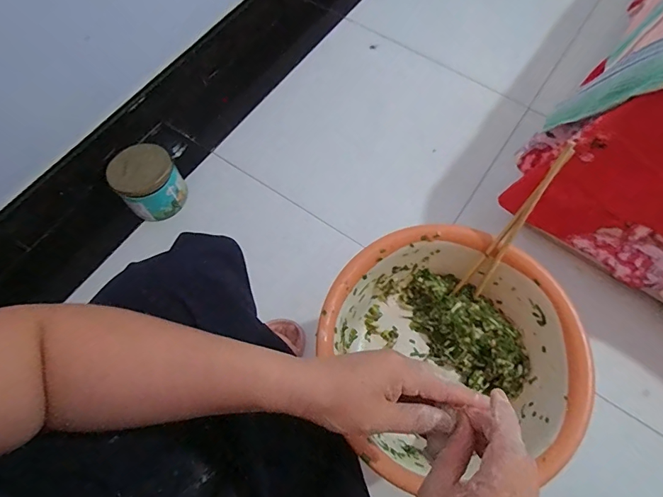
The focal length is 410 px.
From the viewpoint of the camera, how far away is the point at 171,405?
306mm

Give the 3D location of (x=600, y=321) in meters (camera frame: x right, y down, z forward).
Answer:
(0.653, 0.177, 1.009)

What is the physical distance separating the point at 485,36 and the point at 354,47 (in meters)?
0.402

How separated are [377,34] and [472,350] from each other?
973 millimetres

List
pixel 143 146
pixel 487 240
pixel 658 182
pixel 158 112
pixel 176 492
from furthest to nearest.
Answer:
1. pixel 158 112
2. pixel 143 146
3. pixel 658 182
4. pixel 487 240
5. pixel 176 492

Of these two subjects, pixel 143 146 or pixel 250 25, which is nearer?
pixel 143 146

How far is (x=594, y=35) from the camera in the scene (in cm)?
120.6

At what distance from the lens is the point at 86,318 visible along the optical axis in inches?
12.16

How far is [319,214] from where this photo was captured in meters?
0.999

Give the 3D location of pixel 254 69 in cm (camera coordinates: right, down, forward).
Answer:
(-23.0, -53.7, 124.2)

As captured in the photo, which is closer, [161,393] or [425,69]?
[161,393]

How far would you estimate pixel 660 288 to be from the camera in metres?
0.832

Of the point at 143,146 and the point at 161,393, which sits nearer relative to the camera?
the point at 161,393

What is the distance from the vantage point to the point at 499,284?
52.9cm

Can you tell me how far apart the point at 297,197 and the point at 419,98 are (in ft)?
1.420

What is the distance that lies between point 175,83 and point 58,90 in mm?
335

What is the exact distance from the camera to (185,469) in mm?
389

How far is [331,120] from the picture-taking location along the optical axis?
1.077 m

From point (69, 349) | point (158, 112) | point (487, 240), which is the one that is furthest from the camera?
point (158, 112)

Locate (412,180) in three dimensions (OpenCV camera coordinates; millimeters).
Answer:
(201, -167, 1027)

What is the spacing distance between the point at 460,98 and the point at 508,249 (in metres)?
0.749

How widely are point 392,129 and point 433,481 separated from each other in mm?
929

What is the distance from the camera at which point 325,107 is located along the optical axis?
1.088 m
